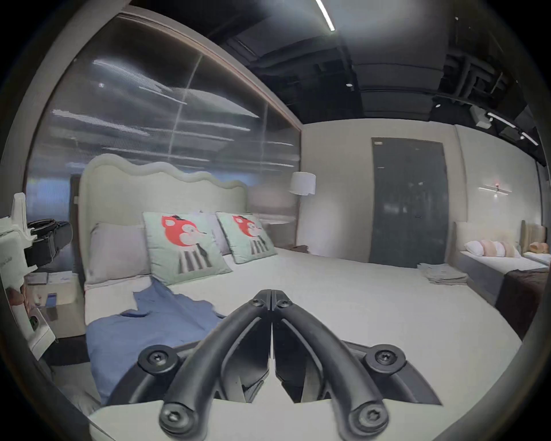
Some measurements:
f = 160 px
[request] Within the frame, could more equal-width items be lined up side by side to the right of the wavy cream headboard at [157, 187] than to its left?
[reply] yes
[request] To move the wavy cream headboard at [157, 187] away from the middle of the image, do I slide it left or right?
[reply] left
